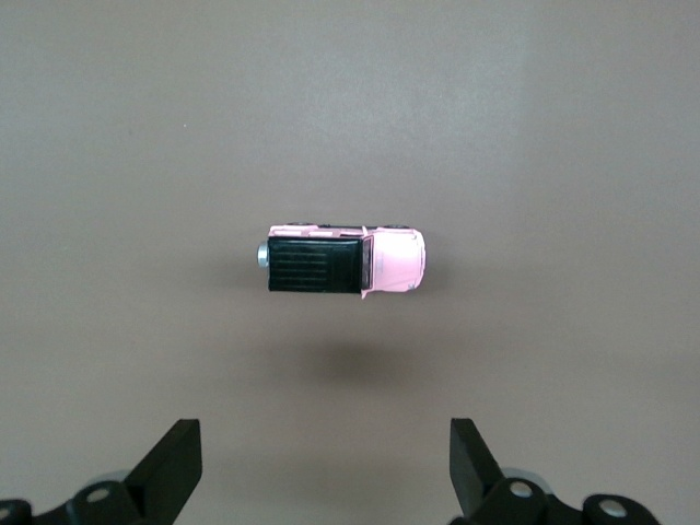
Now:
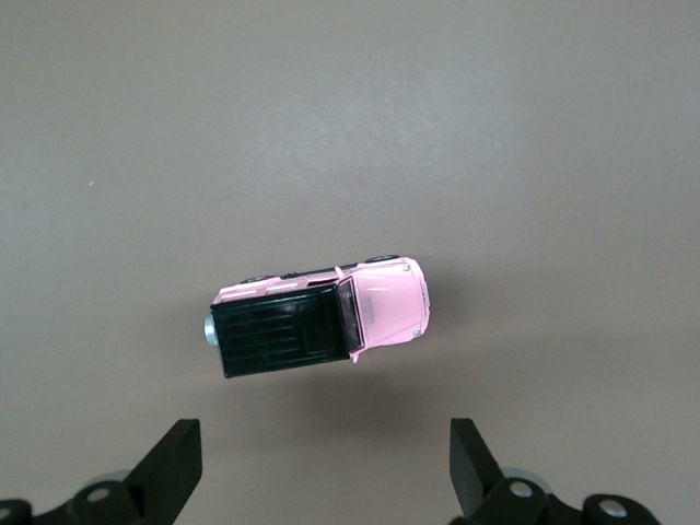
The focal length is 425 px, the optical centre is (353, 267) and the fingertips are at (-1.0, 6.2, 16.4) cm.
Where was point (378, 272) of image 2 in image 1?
[392, 236]
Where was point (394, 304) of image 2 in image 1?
[399, 261]
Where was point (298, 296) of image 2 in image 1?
[333, 242]
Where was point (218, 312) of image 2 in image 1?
[272, 242]
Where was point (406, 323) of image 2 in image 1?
[405, 277]
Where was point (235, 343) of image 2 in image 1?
[281, 267]
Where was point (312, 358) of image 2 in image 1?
[334, 288]
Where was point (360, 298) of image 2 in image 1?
[376, 252]
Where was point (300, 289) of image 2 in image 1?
[334, 237]
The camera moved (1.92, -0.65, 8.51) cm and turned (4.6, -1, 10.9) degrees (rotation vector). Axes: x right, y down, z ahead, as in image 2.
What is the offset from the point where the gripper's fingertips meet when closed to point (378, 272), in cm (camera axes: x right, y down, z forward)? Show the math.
Match in image 1: (392, 236)
Lens distortion: small
Without the rotation = (392, 236) rotated by (-4.6, 1, -10.9) degrees = (396, 262)
Shift in x = 396 - 378 = 18 px
Pixels from centre = 396 - 353 = 43 px
Depth = (focal length · move right - pixels from centre · move ahead) / shift = (425 · 1.92 - 43 · 8.51) / 18 = (816 - 365.93) / 18 = 450.07 / 18 = 25.0 cm
Right of the camera = (x - centre x) · depth / focal length = (378 - 353) · 25.0 / 425 = 1.5 cm
Down from the camera = (y - centre y) · depth / focal length = (272 - 267) · 25.0 / 425 = 0.3 cm
From the fingertips = (right, down, depth) - fingertips = (1.5, 0.3, 25.0) - (-1.0, 6.2, 16.4) = (2.5, -5.9, 8.6) cm
Between the fingers? no
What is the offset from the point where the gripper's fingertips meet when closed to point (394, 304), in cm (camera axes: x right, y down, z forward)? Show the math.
Match in image 1: (399, 261)
Lens distortion: small
Without the rotation = (399, 261) rotated by (-4.6, 1, -10.9) degrees = (408, 286)
Shift in y = 286 - 304 = -18 px
Pixels from centre = 286 - 267 = 19 px
Depth = (focal length · move down - pixels from centre · move ahead) / shift = (425 · (-0.65) - 19 · 8.51) / (-18) = (-276.25 - 161.69) / (-18) = -437.94 / (-18) = 24.3 cm
Right of the camera = (x - centre x) · depth / focal length = (394 - 353) · 24.3 / 425 = 2.3 cm
Down from the camera = (y - centre y) · depth / focal length = (304 - 267) · 24.3 / 425 = 2.1 cm
From the fingertips = (right, down, depth) - fingertips = (2.3, 2.1, 24.3) - (-1.0, 6.2, 16.4) = (3.3, -4.1, 7.9) cm
Between the fingers? no
